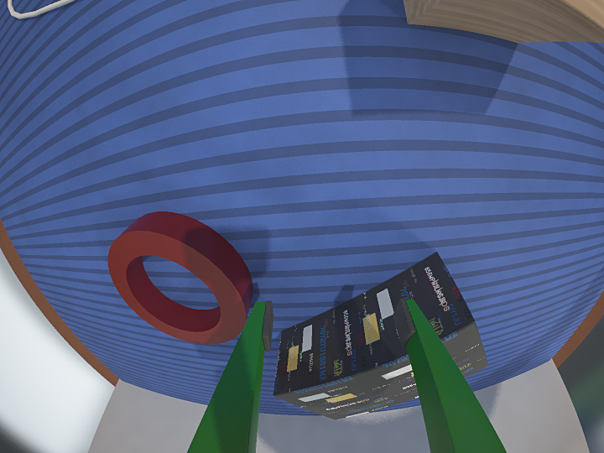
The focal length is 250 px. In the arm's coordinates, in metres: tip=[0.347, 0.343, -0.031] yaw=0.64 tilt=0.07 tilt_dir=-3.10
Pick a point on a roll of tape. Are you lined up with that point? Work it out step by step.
Roll of tape: at (196, 257)
Spot straight below the gripper: (332, 245)
Gap right in the picture: about -0.076 m
Gap up in the picture: about 0.004 m
Picture right, in the arm's axes = (cos(yaw), sin(yaw)) = (cos(0.64), sin(0.64)) = (0.802, 0.597)
Picture up, in the arm's axes = (-sin(yaw), cos(yaw)) = (-0.597, 0.802)
Move = gap right * picture right + gap up * picture up = -0.076 * (0.802, 0.597) + 0.004 * (-0.597, 0.802) = (-0.063, -0.042) m
Target = tip + move = (0.347, 0.343) + (-0.063, -0.042) = (0.284, 0.301) m
Distance to move = sqrt((-0.063)^2 + (-0.042)^2) = 0.076 m
Lined up (within 0.02 m)? 0.076 >= 0.02, so no
